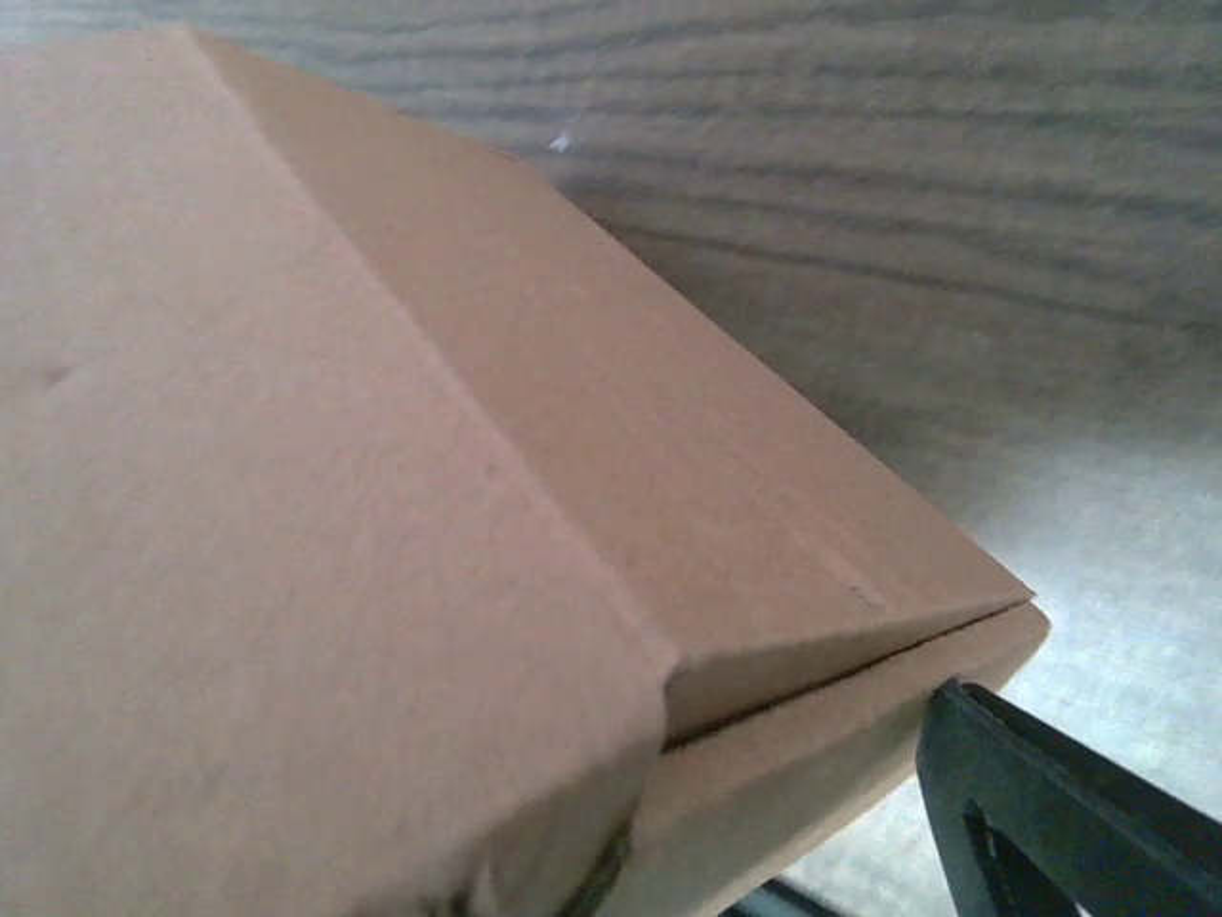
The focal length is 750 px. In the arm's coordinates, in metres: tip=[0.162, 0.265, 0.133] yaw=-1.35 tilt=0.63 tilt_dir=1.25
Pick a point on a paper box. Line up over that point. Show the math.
Paper box: pixel (440, 583)
Going straight down, the gripper lands at: (863, 540)
Offset right in the image ≈ 0.002 m
Offset up in the image ≈ 0.027 m (as if seen from straight overhead; perspective puts the point's pixel below the landing spot)
Image right, in the arm's axes = (cos(yaw), sin(yaw)) = (cos(-1.35), sin(-1.35)) = (0.219, -0.976)
Image up, in the arm's axes = (-sin(yaw), cos(yaw)) = (0.976, 0.219)
Move = offset right * image right + offset up * image up = 0.002 * (0.219, -0.976) + 0.027 * (0.976, 0.219) = (0.027, 0.004) m
New position = tip + move = (0.162, 0.265) + (0.027, 0.004) = (0.189, 0.269) m
Length of the move = sqrt(0.027^2 + 0.004^2) = 0.027 m
Lined up before moving (within 0.02 m)? 0.027 >= 0.02, so no
